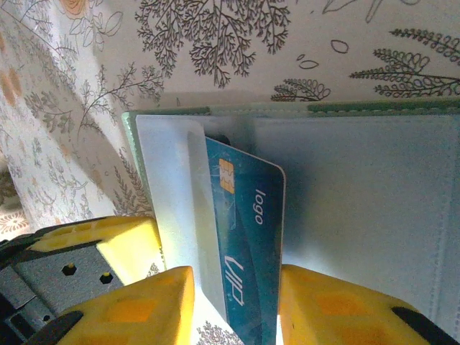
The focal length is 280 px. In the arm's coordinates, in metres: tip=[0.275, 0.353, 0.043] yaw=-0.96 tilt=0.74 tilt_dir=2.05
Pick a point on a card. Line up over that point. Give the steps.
Card: pixel (247, 215)
Going straight down, the gripper lands at: (258, 261)
Error right in the picture ≈ -0.006 m
Error up in the picture ≈ 0.016 m
Picture right, in the arm's axes = (cos(yaw), sin(yaw)) = (cos(-0.96), sin(-0.96)) = (0.574, -0.819)
Picture up, in the arm's axes = (-sin(yaw), cos(yaw)) = (0.819, 0.574)
Move = error right × picture right + error up × picture up = -0.006 × (0.574, -0.819) + 0.016 × (0.819, 0.574) = (0.010, 0.014) m
New position = tip + move = (0.275, 0.353) + (0.010, 0.014) = (0.285, 0.367) m
Distance to move = √(0.010² + 0.014²) = 0.017 m
Lined up already (within 0.02 m)? 0.017 < 0.02, so yes
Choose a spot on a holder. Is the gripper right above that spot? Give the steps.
Holder: pixel (374, 108)
Going straight down, the gripper lands at: (258, 261)
Error right in the picture ≈ 0.026 m
Error up in the picture ≈ 0.055 m
Picture right, in the arm's axes = (cos(yaw), sin(yaw)) = (cos(-0.96), sin(-0.96)) = (0.574, -0.819)
Picture up, in the arm's axes = (-sin(yaw), cos(yaw)) = (0.819, 0.574)
Move = error right × picture right + error up × picture up = 0.026 × (0.574, -0.819) + 0.055 × (0.819, 0.574) = (0.060, 0.010) m
New position = tip + move = (0.275, 0.353) + (0.060, 0.010) = (0.335, 0.363) m
Distance to move = √(0.060² + 0.010²) = 0.061 m
Lined up (within 0.02 m)? 0.061 ≥ 0.02, so no
